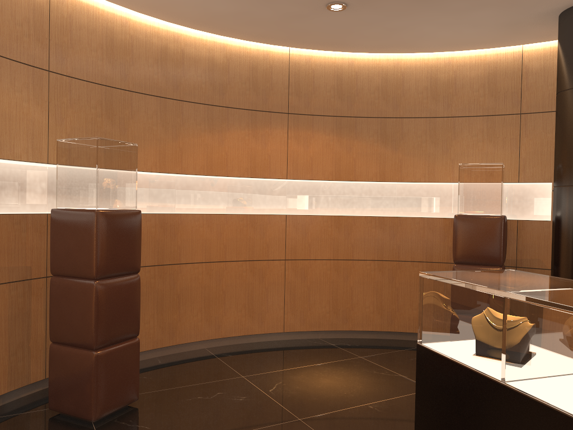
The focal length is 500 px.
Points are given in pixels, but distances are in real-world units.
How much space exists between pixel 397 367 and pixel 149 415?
2398 mm

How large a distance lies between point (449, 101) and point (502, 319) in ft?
13.6

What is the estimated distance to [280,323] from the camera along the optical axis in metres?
5.66

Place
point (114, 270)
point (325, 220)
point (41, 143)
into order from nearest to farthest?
point (114, 270), point (41, 143), point (325, 220)

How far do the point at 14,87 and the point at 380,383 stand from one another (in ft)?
12.5

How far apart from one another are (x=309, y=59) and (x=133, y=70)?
79.6 inches

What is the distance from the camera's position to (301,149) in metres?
5.68

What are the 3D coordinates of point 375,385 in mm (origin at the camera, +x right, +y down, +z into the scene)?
(779, 1487, 4331)

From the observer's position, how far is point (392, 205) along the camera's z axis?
5.79m

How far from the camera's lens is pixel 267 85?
5.54m

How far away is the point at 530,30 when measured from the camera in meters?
4.85

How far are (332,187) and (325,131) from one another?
657 millimetres

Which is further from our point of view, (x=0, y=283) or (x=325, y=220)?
(x=325, y=220)

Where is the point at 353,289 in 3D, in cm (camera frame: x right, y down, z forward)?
(79, 87, 581)

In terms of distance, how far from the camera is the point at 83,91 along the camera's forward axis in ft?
14.0

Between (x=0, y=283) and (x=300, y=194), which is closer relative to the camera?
(x=0, y=283)

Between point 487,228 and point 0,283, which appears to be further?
point 487,228

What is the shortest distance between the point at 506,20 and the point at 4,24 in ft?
13.9

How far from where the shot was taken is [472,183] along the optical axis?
484cm

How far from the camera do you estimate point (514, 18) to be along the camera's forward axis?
179 inches

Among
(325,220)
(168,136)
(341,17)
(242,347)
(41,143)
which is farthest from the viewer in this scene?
(325,220)

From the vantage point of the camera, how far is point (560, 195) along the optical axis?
435cm

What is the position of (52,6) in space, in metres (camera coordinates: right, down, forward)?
(-1.89, -1.68, 4.01)
